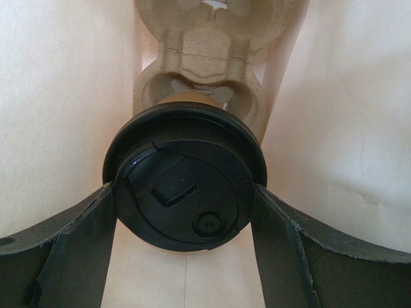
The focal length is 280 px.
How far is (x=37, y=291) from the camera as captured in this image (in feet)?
0.210

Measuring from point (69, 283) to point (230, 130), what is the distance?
93 mm

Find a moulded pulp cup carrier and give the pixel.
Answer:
(211, 57)

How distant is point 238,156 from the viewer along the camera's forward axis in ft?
0.429

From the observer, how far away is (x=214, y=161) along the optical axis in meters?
0.129

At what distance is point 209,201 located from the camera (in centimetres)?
13.9

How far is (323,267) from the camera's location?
0.072 m

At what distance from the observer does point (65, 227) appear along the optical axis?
0.274 ft

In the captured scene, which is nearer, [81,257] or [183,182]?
[81,257]

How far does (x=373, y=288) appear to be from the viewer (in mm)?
55

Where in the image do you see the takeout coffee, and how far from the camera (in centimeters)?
[185, 173], 13.2 centimeters

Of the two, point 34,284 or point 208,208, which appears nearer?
point 34,284

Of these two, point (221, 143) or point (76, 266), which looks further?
point (221, 143)

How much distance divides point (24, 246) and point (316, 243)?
7.5 cm

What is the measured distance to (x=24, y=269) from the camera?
5.9 centimetres

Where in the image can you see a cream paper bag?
(5,127)

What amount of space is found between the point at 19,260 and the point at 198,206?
91mm

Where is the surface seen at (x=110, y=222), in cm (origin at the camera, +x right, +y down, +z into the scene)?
(-4.4, 3.2, 12.6)

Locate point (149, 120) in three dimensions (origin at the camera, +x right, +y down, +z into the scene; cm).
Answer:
(-2.8, -1.6, 13.6)

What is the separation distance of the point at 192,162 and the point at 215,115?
0.082ft
